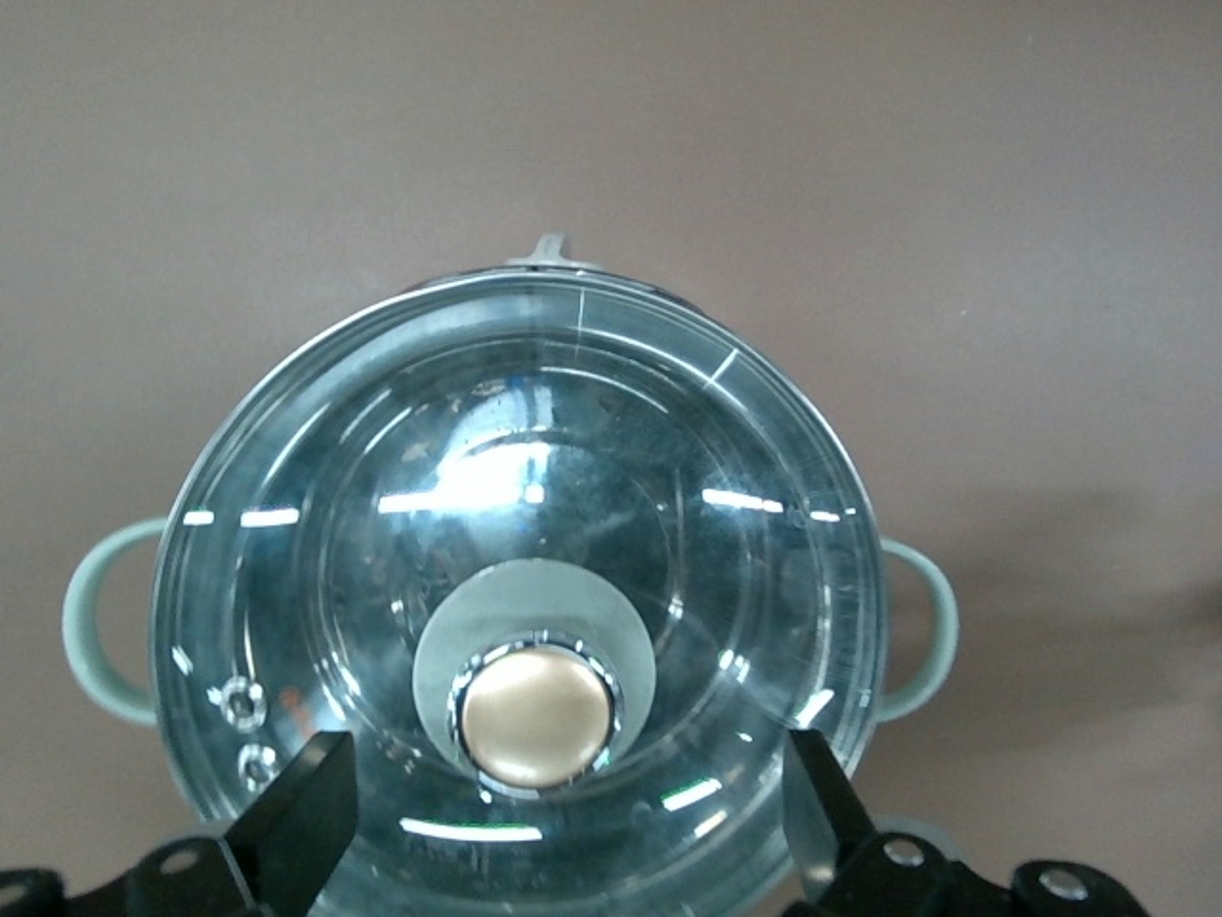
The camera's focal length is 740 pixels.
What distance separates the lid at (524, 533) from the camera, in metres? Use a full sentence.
The z-distance from the camera to the lid at (524, 533) is 0.255 metres.

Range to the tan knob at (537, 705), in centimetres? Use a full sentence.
Along the camera's viewing axis, the tan knob at (537, 705) is 19.4 centimetres out.

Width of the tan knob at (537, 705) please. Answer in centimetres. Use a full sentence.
The span of the tan knob at (537, 705) from edge to edge is 4.0 centimetres.

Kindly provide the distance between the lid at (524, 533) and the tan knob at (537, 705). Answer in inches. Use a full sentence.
In the real scene, the lid at (524, 533) and the tan knob at (537, 705) are separated by 2.9 inches, point to point.

